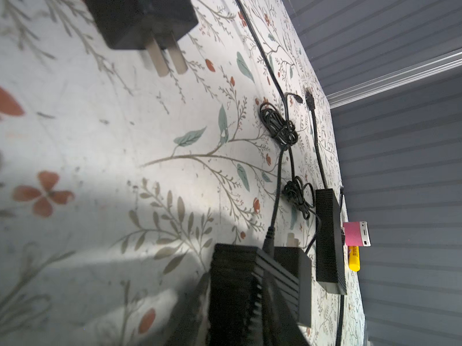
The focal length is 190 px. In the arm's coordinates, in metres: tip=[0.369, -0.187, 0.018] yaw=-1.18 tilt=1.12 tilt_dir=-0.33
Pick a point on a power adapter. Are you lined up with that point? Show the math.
Power adapter: at (136, 24)
Spot straight below the gripper: (233, 285)
Offset right in the picture ≈ -0.062 m
Offset up in the picture ≈ 0.091 m
Picture right, in the arm's axes = (cos(yaw), sin(yaw)) = (cos(-1.18), sin(-1.18)) = (0.381, -0.925)
Picture up, in the arm's axes = (-sin(yaw), cos(yaw)) = (0.925, 0.381)
Move = offset right × picture right + offset up × picture up = -0.062 × (0.381, -0.925) + 0.091 × (0.925, 0.381) = (0.061, 0.092) m
Target = tip + move = (0.369, -0.187) + (0.061, 0.092) = (0.430, -0.095) m
Length of the move = √(0.061² + 0.092²) = 0.110 m
Lined up (within 0.02 m)? 0.110 ≥ 0.02, so no
